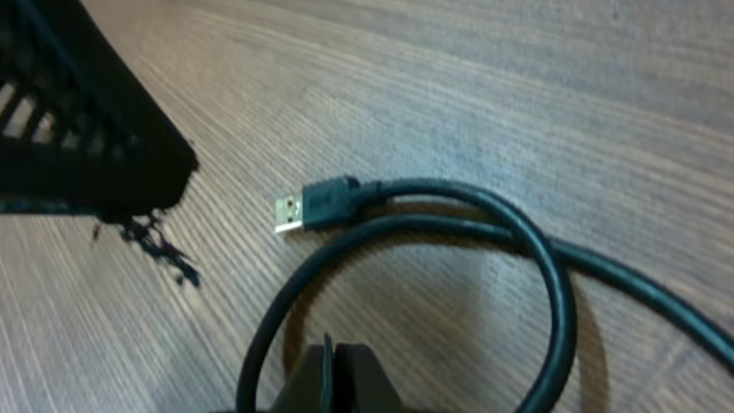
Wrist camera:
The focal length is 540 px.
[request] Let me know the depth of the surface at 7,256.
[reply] 260 mm
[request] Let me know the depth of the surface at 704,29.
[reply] 168 mm
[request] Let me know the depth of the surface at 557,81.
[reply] 180 mm
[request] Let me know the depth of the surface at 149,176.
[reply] 113 mm
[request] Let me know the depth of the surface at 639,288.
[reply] 133 mm
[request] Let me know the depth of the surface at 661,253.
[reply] 138 mm
